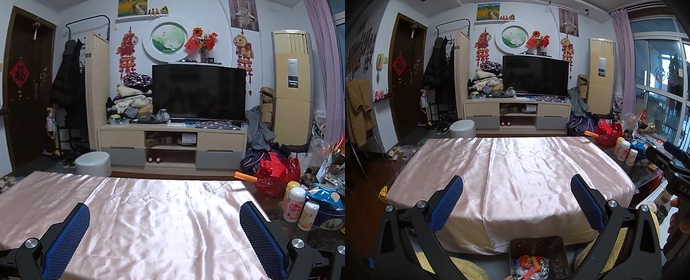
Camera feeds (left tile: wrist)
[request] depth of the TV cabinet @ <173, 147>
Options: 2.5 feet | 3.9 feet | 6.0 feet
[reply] 6.0 feet
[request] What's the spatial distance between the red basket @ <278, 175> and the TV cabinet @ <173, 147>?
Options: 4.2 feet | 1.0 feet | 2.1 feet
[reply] 4.2 feet
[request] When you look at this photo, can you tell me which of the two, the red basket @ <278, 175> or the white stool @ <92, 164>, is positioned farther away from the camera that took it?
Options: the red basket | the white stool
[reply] the white stool
